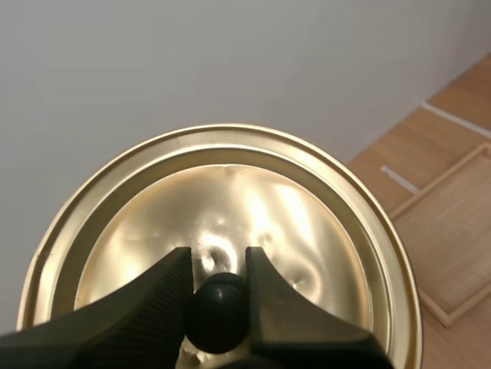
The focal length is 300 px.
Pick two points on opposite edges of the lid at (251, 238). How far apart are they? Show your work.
True size ~ 15.6 cm
Endpoints: (55, 218), (405, 255)
Size in the image = sqrt((405 - 55)**2 + (255 - 218)**2) = 352 px
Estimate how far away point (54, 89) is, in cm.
28.2
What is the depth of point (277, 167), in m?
0.15
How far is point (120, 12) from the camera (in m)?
0.27
